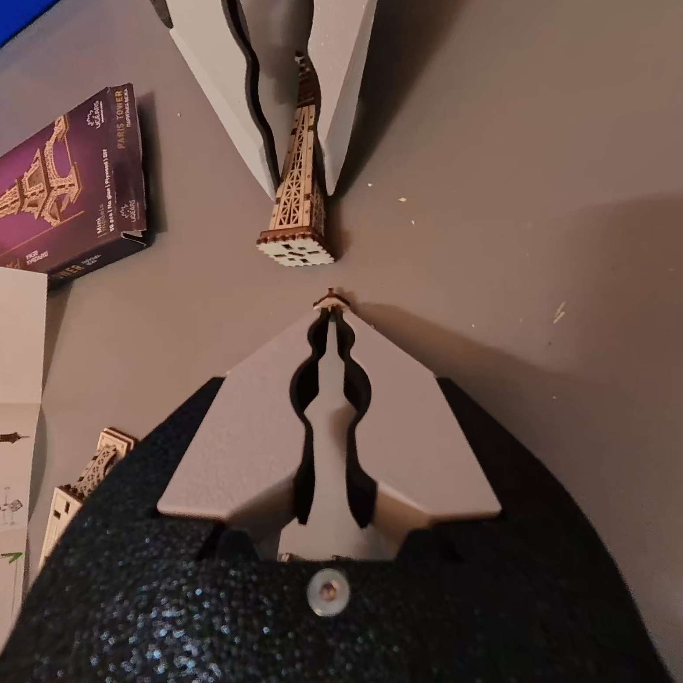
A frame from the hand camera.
At what distance from the camera does the surface at (x=466, y=36) appear?
about 15.1 cm
Which is farther from the spot the photo was taken from, the surface at (x=562, y=30) or the surface at (x=424, y=532)?
the surface at (x=562, y=30)
The surface at (x=477, y=267) — depth?
about 14.3 cm
Check whether the distance from the camera to the surface at (x=26, y=501) is below 11 cm.
no
Tell me how far into the scene the surface at (x=80, y=35) sits, measured from the camera.
about 24.0 cm
